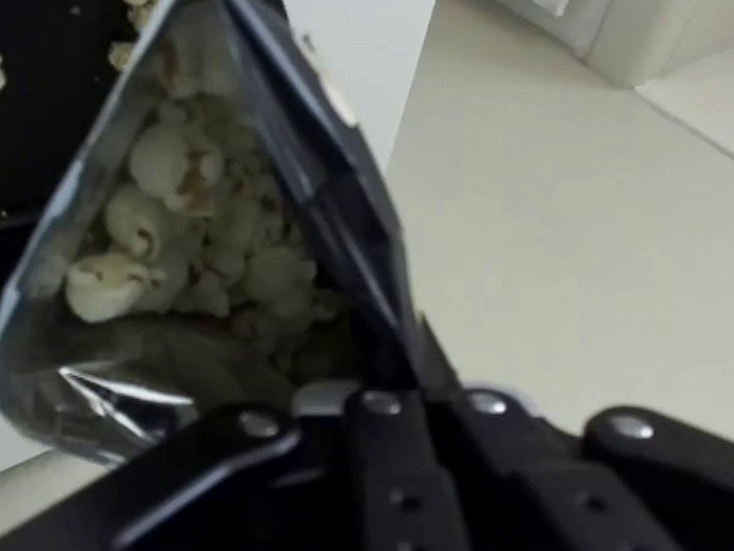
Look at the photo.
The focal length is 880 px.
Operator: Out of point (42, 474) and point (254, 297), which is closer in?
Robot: point (254, 297)
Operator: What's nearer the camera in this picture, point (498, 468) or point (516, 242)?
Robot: point (498, 468)
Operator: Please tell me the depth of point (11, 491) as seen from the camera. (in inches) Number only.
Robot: 19.4
